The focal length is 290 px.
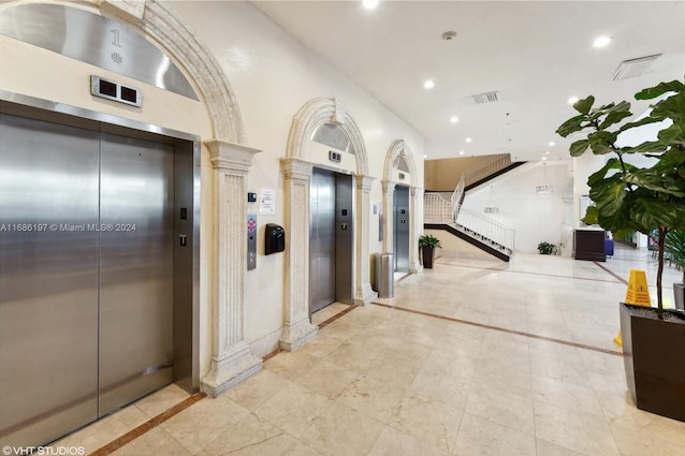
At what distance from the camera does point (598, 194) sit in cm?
240

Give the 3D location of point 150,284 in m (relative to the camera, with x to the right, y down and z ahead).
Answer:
(-1.70, 0.51, 2.54)

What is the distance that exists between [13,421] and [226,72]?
3.03 meters

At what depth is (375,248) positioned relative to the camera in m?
5.49

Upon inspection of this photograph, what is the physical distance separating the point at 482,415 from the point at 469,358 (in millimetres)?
933

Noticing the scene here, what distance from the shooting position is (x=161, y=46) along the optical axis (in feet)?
7.36

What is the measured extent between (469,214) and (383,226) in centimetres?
770

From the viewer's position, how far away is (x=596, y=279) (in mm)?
7060

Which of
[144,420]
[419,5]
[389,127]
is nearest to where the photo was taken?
[144,420]

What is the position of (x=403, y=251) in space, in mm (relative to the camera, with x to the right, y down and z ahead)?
(1561, 612, 7366)

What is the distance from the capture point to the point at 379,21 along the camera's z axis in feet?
10.6

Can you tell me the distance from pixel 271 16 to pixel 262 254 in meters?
2.61

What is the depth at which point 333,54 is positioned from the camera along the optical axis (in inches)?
153

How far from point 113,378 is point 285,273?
177cm

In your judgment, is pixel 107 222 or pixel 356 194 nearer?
pixel 107 222

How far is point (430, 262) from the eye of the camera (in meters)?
8.13

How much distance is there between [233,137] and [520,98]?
17.6 ft

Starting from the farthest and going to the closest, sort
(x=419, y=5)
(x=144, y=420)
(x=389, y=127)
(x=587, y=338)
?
(x=389, y=127), (x=587, y=338), (x=419, y=5), (x=144, y=420)

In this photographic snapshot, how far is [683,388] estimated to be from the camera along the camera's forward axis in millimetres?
2218

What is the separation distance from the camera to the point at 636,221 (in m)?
2.25

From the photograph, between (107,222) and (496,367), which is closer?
(107,222)

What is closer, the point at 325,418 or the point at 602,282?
the point at 325,418

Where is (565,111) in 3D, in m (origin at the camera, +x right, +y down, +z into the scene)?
(4.73, -2.48, 6.08)
